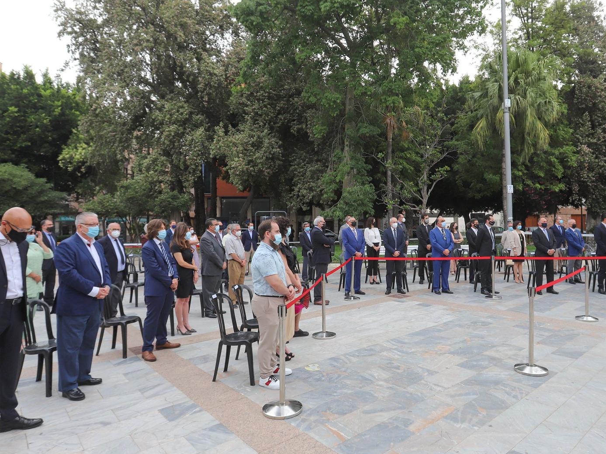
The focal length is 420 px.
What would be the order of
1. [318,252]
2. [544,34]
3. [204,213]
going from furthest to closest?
1. [204,213]
2. [544,34]
3. [318,252]

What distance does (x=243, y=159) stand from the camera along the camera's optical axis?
20.8m

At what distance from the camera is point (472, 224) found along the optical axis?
13164 millimetres

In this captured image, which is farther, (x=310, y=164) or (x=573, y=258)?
(x=310, y=164)

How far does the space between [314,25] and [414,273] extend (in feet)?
35.7

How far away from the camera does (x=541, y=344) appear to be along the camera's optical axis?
20.0 feet

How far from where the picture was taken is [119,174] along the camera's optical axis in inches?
1223

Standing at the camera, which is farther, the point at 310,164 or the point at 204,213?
the point at 204,213

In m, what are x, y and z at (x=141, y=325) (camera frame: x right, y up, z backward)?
(-2.47, -1.53, -6.88)

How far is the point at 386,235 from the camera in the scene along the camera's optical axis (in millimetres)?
11014

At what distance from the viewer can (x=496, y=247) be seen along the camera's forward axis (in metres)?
16.1

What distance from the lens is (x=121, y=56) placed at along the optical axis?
2249 centimetres

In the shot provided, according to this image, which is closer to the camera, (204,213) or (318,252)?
(318,252)

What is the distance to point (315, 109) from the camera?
20.9 m

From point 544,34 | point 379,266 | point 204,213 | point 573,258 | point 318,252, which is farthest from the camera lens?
point 204,213

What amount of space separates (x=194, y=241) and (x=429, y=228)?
826 cm

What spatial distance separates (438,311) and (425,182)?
34.9 feet

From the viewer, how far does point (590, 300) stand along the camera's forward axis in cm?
917

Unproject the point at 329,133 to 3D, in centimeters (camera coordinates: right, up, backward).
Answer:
(135, 463, -2061)

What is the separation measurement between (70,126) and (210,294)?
28.7 metres

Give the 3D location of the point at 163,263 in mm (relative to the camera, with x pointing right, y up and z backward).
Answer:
(-2003, -533, -6376)

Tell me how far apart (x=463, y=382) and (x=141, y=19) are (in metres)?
23.8

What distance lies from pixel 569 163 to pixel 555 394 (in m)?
18.6
